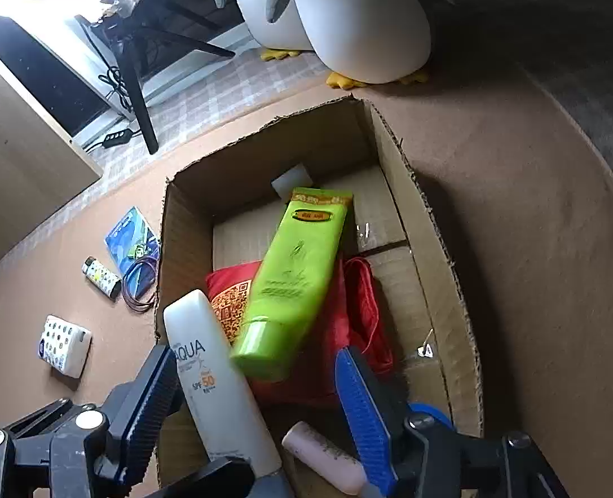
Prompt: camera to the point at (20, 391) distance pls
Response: about 32.7 cm

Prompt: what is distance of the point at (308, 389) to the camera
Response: about 17.5 cm

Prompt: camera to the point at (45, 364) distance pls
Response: about 32.6 cm

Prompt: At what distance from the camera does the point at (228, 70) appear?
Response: about 44.7 cm

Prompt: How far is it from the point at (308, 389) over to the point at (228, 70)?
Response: about 44.4 cm

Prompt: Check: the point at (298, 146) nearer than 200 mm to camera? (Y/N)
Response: N

